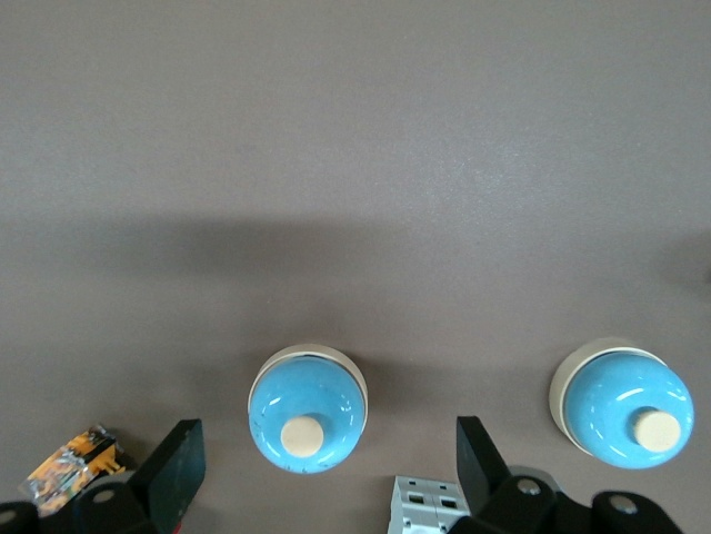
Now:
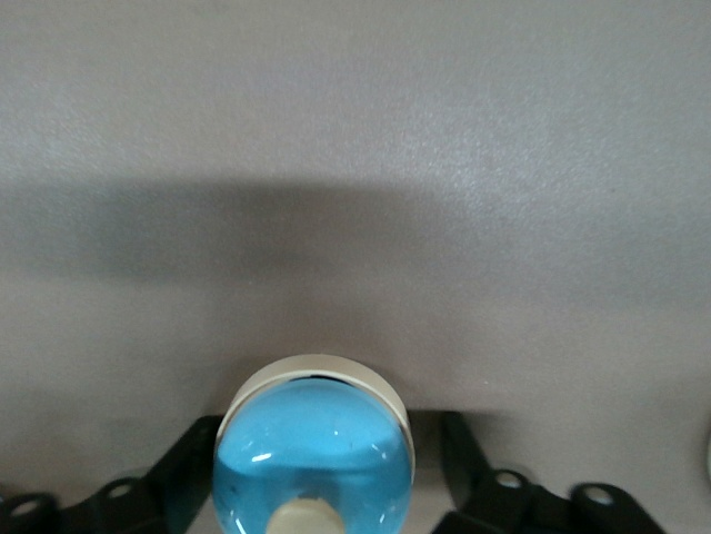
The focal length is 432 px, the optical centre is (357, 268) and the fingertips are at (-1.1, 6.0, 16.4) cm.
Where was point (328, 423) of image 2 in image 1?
[314, 380]
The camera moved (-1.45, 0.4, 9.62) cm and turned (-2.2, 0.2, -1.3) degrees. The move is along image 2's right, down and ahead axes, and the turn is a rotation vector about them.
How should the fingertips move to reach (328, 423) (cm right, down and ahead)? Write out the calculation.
Same point in image 1: (314, 380)
Lens distortion: small
Without the rotation = (314, 380) rotated by (2.2, -0.2, 1.3) degrees = (311, 361)
Parallax in y = 361 − 423 = -62 px
Pixels from centre = 361 − 268 = 93 px
Depth = (focal length × move down − pixels from centre × move ahead) ÷ parallax = (432 × 0.4 − 93 × 9.62) ÷ (-62) = (172.8 − 894.66) ÷ (-62) = -721.86 ÷ (-62) = 11.6 cm
Right of the camera = (x − centre x) × depth ÷ focal length = (328 − 357) × 11.6 ÷ 432 = -0.8 cm
Down from the camera = (y − centre y) × depth ÷ focal length = (423 − 268) × 11.6 ÷ 432 = 4.2 cm
Offset = (right, down, depth) − fingertips = (-0.8, 4.2, 11.6) − (-1.1, 6.0, 16.4) = (0.3, -1.8, -4.8) cm
Between the fingers? no
